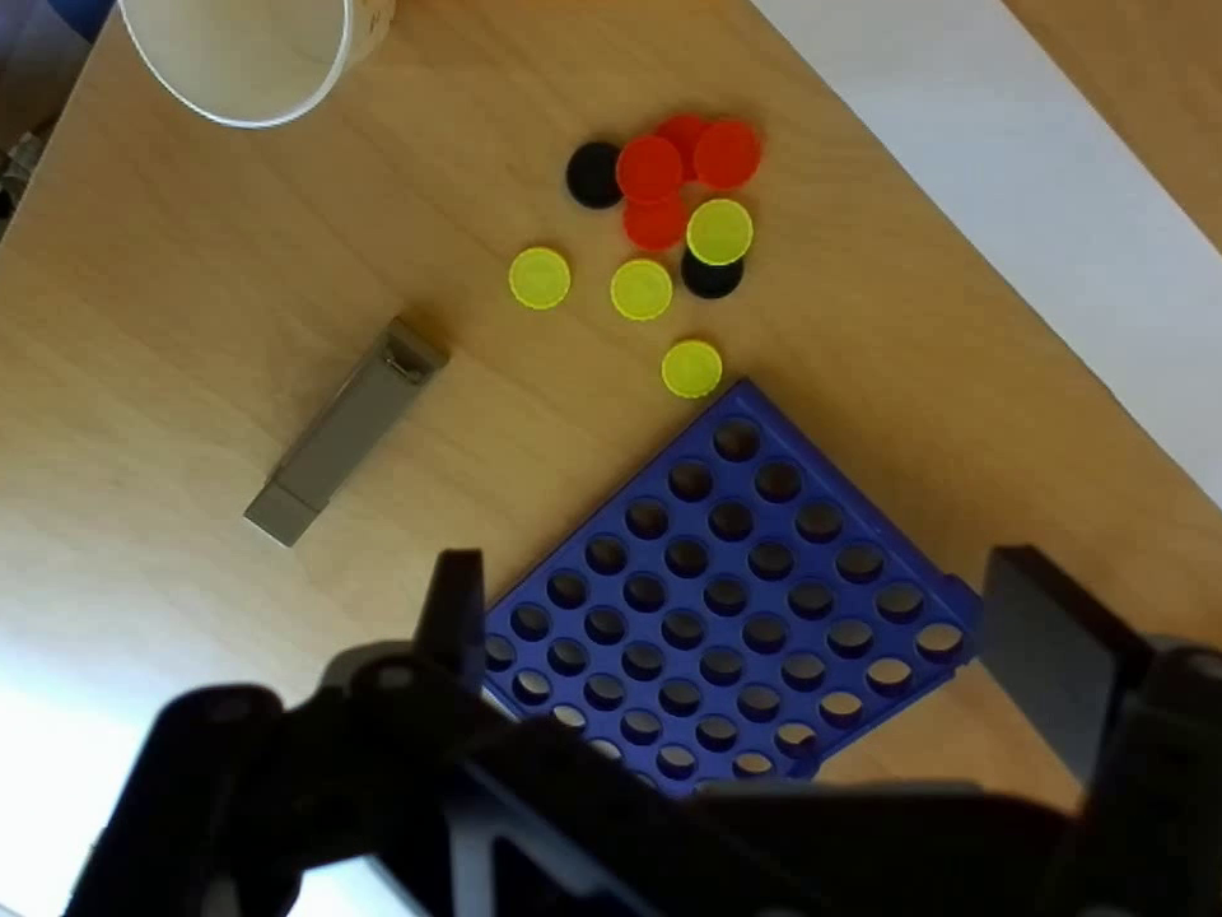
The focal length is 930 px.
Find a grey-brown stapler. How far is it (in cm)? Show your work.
Location: (349, 427)
Endpoints: (265, 532), (422, 337)
Span in the image = sqrt((422 - 265)^2 + (532 - 337)^2) = 250 px
Actual span ≈ 13.8 cm
Depth = focal length * actual span / span in the image = 930 * 13.8 / 250 = 51.3 cm
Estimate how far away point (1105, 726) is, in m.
0.127
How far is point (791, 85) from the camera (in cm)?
43.7
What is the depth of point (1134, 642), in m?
0.129
